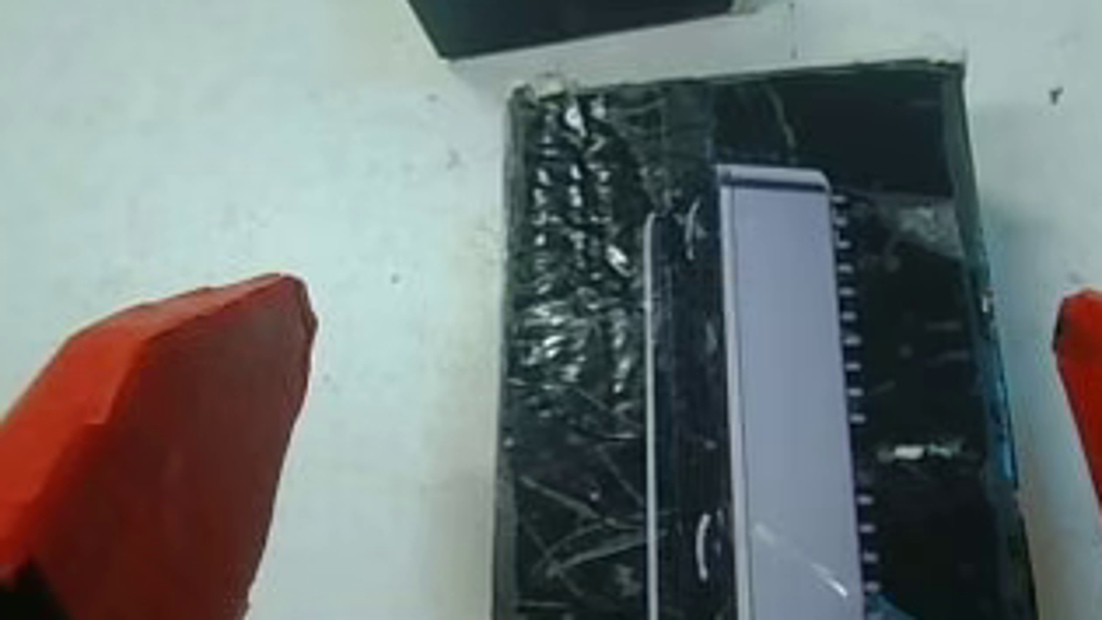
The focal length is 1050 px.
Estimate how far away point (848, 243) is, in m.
0.114
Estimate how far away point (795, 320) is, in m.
0.111
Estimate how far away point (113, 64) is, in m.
0.173
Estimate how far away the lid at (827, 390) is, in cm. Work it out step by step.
True size ≈ 5.3 cm
Endpoints: (503, 412), (1002, 379)
Size in pixels = √((1002 − 503)² + (412 − 379)²) = 500 px
Distance from the camera = focal length × true size ÷ size in pixels = 1050 × 5.3 ÷ 500 = 11.1 cm
